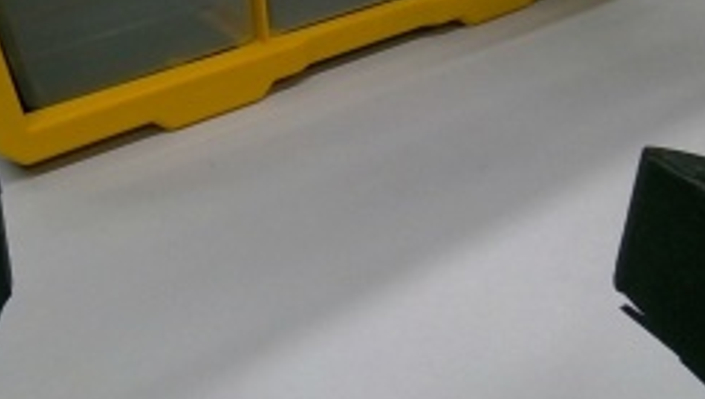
- How far away does pixel column 564, row 255 sit from the point where this was shot?
A) 0.498 metres B) 0.331 metres C) 0.221 metres
- C
- Need depth of pixel column 336, row 154 from the camera.
A) 0.151 metres B) 0.271 metres
- B
- What depth does the camera see pixel column 446, row 385 at?
A) 0.178 metres B) 0.375 metres
- A
- Checking: how far is pixel column 570, row 388 from my camera right now?
A) 0.178 metres B) 0.092 metres
- A
